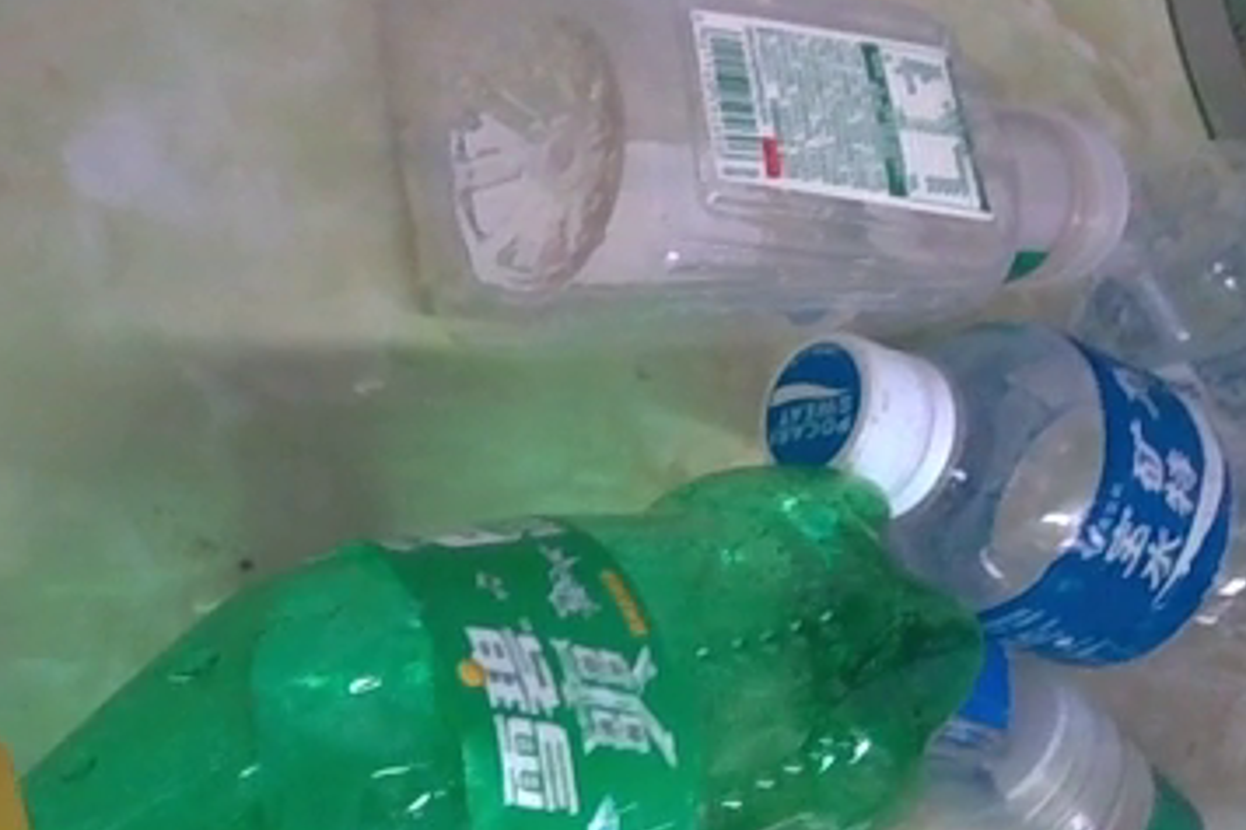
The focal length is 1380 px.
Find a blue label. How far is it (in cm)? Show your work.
Pixel: (1132, 576)
Edges: (1074, 661), (1177, 393)
Span in the image = √((1177 - 1074)² + (661 - 393)²) = 287 px
True span ≈ 5.6 cm
Distance = focal length × true span / span in the image = 1380 × 5.6 / 287 = 26.9 cm
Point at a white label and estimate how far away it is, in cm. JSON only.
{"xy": [813, 110], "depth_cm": 21.2}
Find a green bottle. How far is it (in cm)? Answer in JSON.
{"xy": [425, 782], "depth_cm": 15.0}
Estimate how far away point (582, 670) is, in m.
0.165
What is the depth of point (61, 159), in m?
0.192
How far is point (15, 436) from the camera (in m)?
0.181
